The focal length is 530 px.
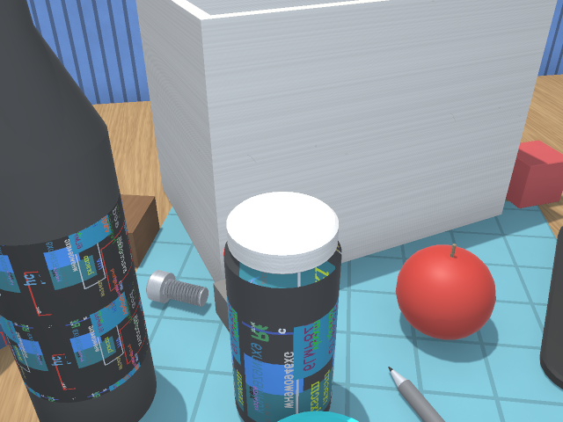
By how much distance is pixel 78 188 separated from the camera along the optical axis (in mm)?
241

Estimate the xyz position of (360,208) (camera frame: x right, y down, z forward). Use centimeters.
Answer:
(6.7, -0.2, 44.7)

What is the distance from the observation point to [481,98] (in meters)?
0.445

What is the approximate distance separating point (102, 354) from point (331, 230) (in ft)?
0.474

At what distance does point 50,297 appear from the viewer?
258 millimetres

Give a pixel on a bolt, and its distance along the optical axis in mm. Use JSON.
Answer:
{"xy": [174, 290], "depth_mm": 414}

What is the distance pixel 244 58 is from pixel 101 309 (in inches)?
6.95

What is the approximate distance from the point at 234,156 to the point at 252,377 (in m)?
0.152

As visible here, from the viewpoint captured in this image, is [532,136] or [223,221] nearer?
[223,221]

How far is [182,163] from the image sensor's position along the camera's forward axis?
457mm

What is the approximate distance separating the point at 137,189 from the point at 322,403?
1.168 ft

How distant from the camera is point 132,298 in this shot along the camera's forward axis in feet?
0.982

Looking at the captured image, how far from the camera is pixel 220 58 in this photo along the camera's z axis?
0.330 m

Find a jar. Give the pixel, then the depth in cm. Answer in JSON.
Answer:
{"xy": [282, 303], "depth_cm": 25.9}

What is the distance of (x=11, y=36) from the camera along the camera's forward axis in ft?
0.710

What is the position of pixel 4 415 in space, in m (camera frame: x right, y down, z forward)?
(-0.179, 0.132, 0.340)

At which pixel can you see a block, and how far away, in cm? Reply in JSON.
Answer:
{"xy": [536, 176], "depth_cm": 52.8}

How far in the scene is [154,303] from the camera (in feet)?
1.399

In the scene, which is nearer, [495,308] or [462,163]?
[495,308]
